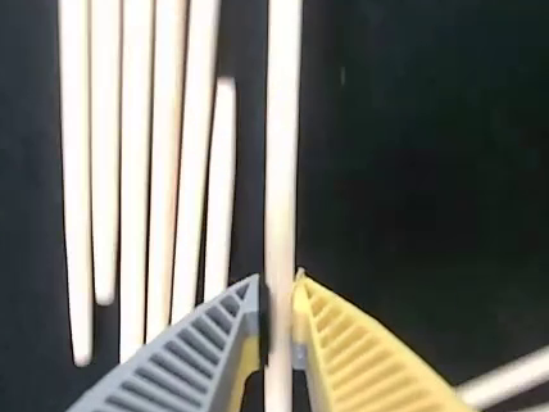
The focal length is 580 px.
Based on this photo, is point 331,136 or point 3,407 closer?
point 331,136

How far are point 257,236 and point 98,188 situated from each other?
40 mm

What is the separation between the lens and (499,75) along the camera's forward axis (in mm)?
125

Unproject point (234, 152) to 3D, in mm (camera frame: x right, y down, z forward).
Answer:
(-9, -13, 136)

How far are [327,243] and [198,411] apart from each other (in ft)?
0.20

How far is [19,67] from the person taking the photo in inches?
5.15

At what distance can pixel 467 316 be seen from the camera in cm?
15.0

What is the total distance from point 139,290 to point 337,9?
85 millimetres

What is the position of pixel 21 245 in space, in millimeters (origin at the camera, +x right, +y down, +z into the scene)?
(-63, 10, 149)

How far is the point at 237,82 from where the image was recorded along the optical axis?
130mm

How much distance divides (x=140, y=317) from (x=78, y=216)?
0.03m

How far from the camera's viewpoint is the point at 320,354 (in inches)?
4.25

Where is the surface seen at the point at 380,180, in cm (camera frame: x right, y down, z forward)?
(2.5, -0.6, 13.7)

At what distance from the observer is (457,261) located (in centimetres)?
14.4

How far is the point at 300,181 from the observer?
0.454 ft

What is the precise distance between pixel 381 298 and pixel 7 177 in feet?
0.32

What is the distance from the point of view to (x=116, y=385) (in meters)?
0.10

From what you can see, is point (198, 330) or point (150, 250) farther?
point (150, 250)

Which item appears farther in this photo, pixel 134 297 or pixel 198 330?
pixel 134 297

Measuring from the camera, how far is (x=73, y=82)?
13.1 centimetres

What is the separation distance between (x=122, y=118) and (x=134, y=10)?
2.4 centimetres
